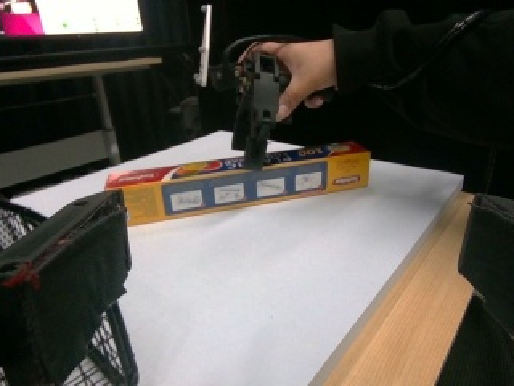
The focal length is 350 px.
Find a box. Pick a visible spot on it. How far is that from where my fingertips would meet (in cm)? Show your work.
Where the fingertips would meet: at (291, 216), depth ≈ 11.4 cm
Box: at (180, 190), depth ≈ 42.1 cm
Forward = object depth - fingertip depth = 42.1 - 11.4 = 30.7 cm
Right of the fingertips ≈ -10.8 cm
Down from the fingertips ≈ -1.1 cm
Distance = √(forward² + right² + down²) = √(30.7² + (-10.8)² + (-1.1)²) = 32.6 cm
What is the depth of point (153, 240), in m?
0.390
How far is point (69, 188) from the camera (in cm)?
53.4
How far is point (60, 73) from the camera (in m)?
1.252
